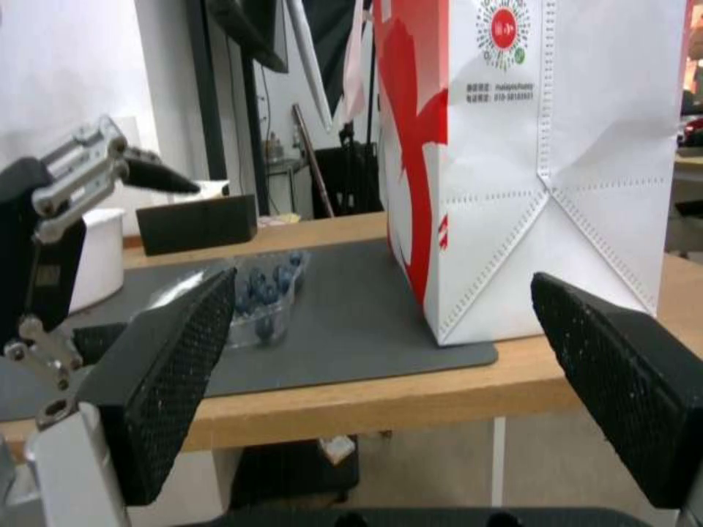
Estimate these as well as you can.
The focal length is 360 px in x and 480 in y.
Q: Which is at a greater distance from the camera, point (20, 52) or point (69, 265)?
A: point (20, 52)
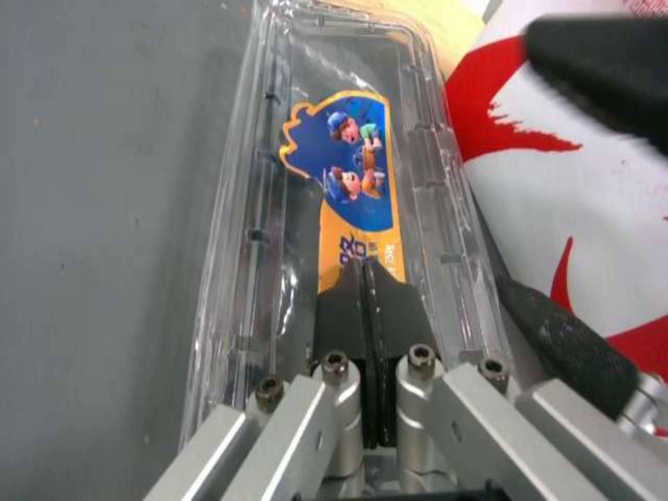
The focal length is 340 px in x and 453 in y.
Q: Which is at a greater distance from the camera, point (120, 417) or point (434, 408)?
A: point (120, 417)
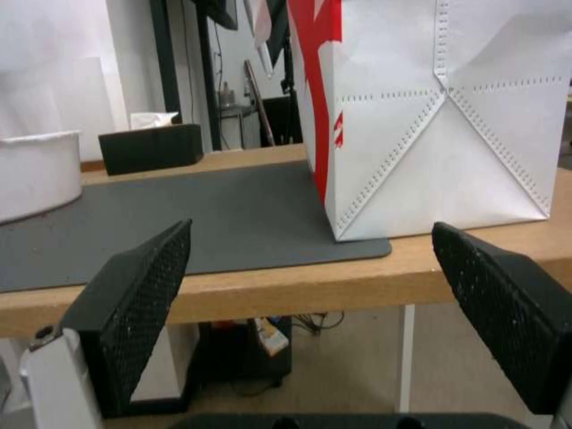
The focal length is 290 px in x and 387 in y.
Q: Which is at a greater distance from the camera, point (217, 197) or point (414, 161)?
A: point (217, 197)
